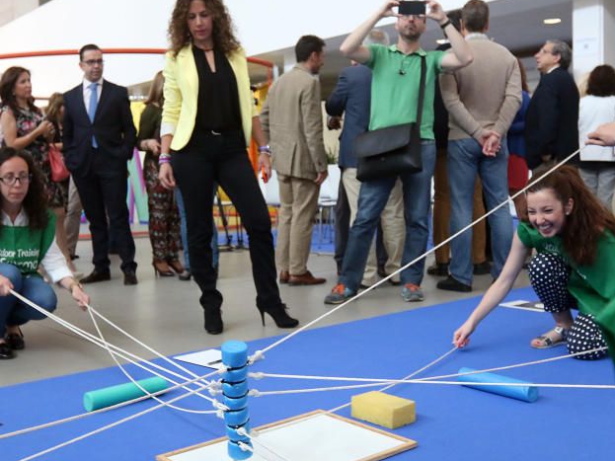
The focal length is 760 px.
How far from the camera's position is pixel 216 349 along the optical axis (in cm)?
299

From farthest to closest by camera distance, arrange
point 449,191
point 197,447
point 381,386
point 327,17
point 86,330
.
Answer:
point 327,17
point 449,191
point 86,330
point 381,386
point 197,447

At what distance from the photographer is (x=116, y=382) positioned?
259 cm

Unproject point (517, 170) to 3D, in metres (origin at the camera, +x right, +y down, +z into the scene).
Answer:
(1.35, -0.39, 4.99)

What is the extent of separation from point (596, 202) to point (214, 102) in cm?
155

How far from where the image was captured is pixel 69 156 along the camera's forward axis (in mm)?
4763

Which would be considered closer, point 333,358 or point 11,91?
point 333,358

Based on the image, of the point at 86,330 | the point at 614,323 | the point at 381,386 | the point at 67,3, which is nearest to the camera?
the point at 614,323

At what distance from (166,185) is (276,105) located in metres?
1.42

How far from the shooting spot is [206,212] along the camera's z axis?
10.8ft

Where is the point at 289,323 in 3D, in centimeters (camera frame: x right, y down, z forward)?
(-8, 41, 335)

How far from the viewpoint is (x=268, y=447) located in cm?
174

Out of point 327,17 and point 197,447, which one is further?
point 327,17

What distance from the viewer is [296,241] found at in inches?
180

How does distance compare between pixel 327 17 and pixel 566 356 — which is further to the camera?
pixel 327 17

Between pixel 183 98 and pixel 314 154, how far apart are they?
1.44 m

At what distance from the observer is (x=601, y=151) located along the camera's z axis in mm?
5319

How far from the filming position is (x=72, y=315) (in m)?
3.86

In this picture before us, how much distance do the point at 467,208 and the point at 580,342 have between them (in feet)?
4.93

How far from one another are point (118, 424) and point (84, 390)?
0.40 meters

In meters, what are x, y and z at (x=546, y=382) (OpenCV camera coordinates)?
(0.78, 0.50, 2.52)

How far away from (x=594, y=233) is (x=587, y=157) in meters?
2.94

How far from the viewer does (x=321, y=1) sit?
327 inches
